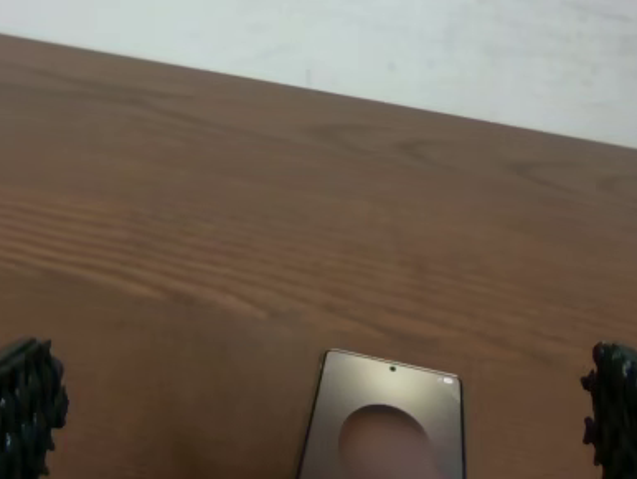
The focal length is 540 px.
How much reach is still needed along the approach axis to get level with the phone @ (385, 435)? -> 113 mm
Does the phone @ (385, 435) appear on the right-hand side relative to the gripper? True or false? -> True
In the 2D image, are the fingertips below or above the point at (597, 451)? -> Above
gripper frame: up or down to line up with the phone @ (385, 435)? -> Down
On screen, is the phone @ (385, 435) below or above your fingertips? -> Below
